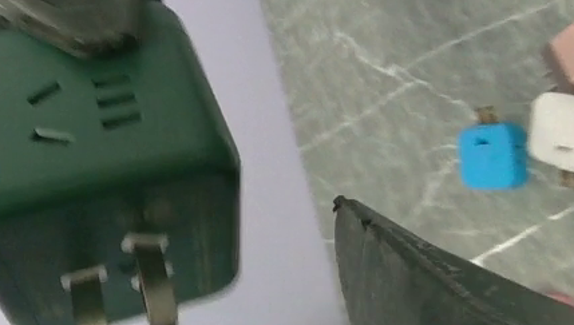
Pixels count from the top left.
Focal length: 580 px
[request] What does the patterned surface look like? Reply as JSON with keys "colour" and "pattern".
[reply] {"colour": "grey", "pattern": "marble with white veins"}
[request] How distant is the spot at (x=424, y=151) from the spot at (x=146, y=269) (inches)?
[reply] 22.4 in
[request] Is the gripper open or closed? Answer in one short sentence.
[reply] The gripper looks open.
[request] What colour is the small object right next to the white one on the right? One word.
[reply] Blue
